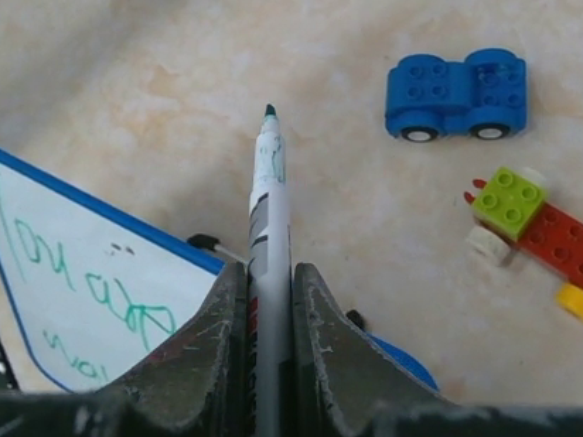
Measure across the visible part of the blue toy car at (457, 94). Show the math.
Actual size ≈ 9.3 cm
Opposite edges: (387, 98), (525, 92)
Size in the image = sqrt((525 - 387)^2 + (98 - 92)^2) = 138 px
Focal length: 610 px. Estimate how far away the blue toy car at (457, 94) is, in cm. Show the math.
Distance = focal length * actual size / size in the image = 610 * 9.3 / 138 = 41.1 cm
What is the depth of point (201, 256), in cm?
26.6
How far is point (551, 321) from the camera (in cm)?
37.9
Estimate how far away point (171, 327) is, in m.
0.311
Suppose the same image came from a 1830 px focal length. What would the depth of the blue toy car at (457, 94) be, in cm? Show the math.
Distance = focal length * actual size / size in the image = 1830 * 9.3 / 138 = 123.3 cm
